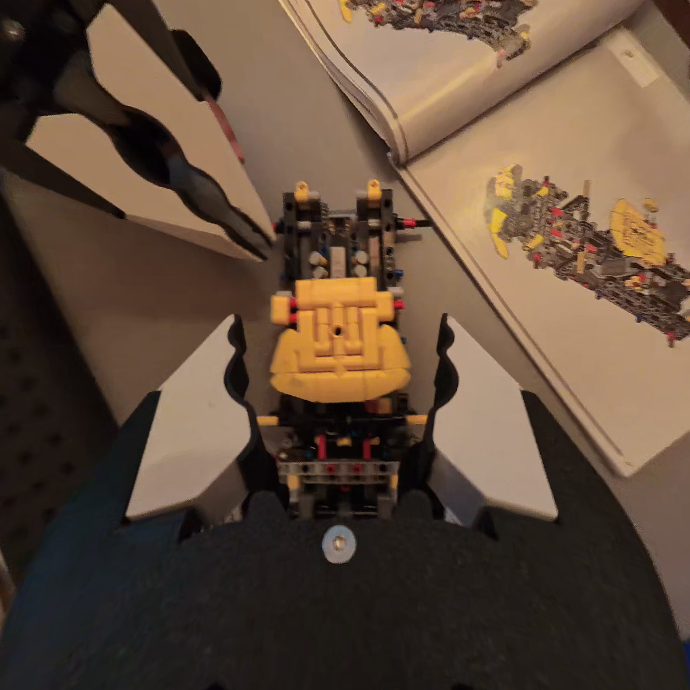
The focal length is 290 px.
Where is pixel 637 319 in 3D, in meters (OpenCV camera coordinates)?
(0.199, -0.017, 0.198)

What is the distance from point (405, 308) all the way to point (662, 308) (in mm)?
173

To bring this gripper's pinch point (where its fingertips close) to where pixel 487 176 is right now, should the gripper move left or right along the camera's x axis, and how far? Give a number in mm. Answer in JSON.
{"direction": "right", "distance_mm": 103}

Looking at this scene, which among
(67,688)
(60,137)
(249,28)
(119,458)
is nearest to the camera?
(67,688)

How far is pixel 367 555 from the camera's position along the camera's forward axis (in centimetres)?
4.8

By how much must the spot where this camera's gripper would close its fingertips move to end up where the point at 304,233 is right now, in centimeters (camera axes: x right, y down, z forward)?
(-2.7, -6.0, 4.2)

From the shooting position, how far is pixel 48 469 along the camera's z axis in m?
0.195

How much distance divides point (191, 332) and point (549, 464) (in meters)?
0.224

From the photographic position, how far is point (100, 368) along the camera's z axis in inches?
8.64

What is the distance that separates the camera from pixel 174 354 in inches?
8.54

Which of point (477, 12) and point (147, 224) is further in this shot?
point (477, 12)

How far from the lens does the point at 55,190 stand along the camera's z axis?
0.416 feet

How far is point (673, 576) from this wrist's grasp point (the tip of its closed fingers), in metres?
0.272

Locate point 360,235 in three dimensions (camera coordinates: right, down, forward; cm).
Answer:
(1.0, -7.2, 19.1)

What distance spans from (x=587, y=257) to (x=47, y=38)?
1.000 feet

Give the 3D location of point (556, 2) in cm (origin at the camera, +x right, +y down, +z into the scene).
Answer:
(13.3, -21.6, 18.2)

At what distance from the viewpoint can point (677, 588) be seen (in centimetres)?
18.6

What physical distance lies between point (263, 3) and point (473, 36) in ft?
0.553

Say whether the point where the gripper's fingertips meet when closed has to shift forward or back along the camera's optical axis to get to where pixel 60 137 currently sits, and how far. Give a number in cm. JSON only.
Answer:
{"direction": "back", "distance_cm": 3.1}

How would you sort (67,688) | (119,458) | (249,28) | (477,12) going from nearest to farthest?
(67,688) → (119,458) → (477,12) → (249,28)

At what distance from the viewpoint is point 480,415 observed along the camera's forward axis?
79mm

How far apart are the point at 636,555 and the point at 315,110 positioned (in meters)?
0.286

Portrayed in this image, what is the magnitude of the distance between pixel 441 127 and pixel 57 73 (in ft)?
0.671

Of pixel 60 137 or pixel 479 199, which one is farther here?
pixel 479 199

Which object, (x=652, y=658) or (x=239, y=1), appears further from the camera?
(x=239, y=1)

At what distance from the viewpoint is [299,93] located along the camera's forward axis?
0.223 meters

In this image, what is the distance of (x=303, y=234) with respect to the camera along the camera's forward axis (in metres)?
0.195
